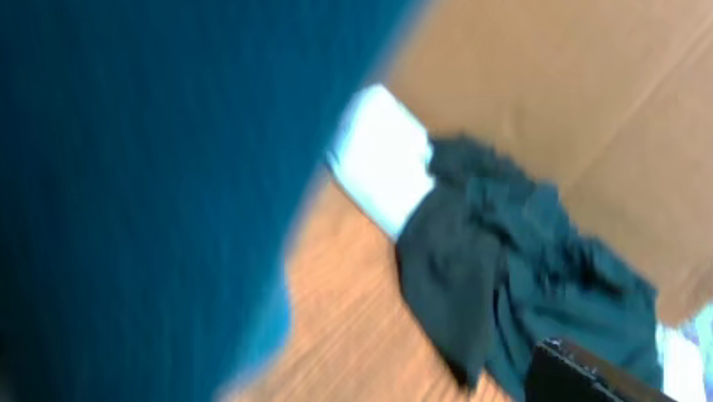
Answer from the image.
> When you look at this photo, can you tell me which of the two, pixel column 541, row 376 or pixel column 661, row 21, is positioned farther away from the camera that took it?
Pixel column 661, row 21.
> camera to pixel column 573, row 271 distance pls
About 28.2 in.
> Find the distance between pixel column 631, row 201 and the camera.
About 33.9 in.
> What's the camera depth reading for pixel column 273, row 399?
About 17.4 in.
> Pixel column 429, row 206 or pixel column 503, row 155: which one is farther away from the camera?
Pixel column 503, row 155.
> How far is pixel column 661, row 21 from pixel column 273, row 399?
About 25.6 in.
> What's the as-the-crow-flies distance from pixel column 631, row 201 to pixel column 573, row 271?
About 8.4 in.
